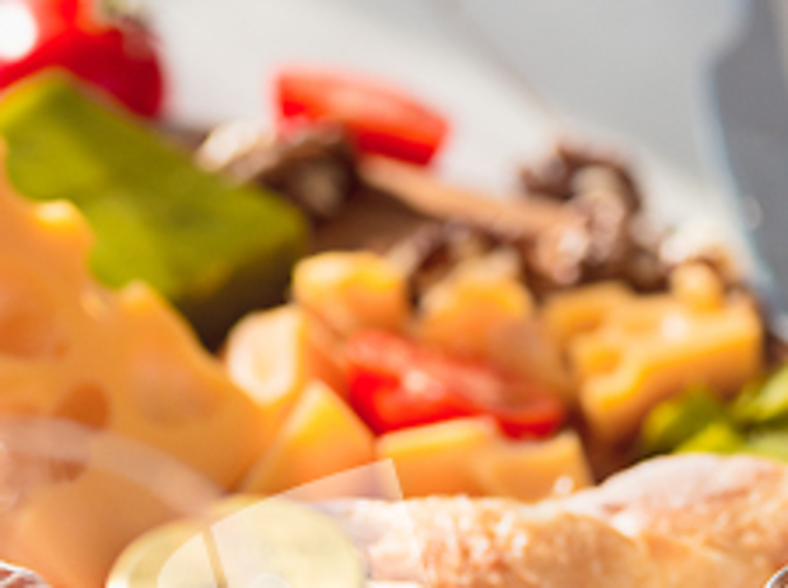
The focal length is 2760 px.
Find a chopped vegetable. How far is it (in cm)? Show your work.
Position in the image: (439, 390)
Endpoints: (344, 369), (565, 414)
Size in pixels = √((565 - 344)² + (414 - 369)²) = 226 px
Physical size ≈ 5.8 cm
Distance from the camera = focal length · physical size / size in pixels = 2760 · 5.8 / 226 = 70.8 cm
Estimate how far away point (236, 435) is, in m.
0.668
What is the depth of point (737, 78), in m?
0.818
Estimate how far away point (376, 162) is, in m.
0.829
